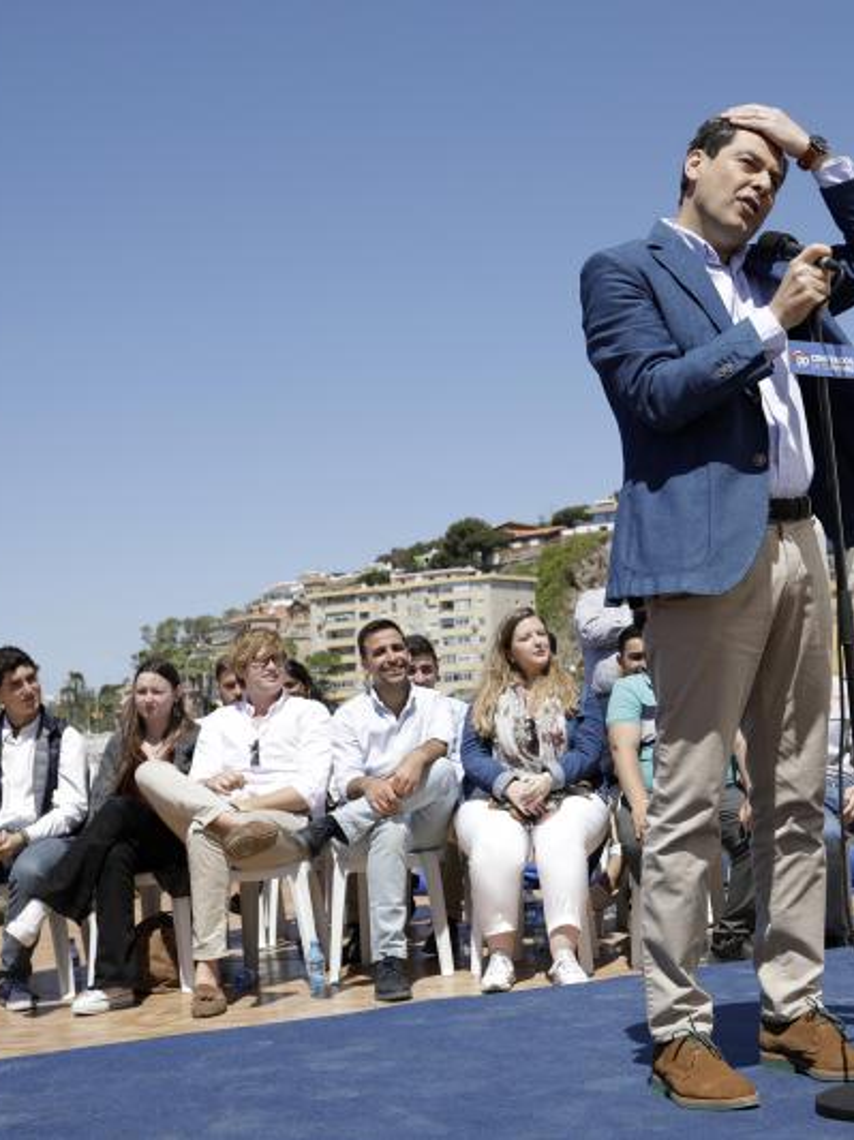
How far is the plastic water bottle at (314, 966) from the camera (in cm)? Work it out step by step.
Edge pixels: (314, 942), (318, 998)
True size ≈ 21.0 cm
Size in the image = √((318 - 314)² + (998 - 942)²) = 56 px
Focal length ≈ 1530 px
Depth = focal length · true size / size in the image = 1530 · 21.0 / 56 = 573.8 cm
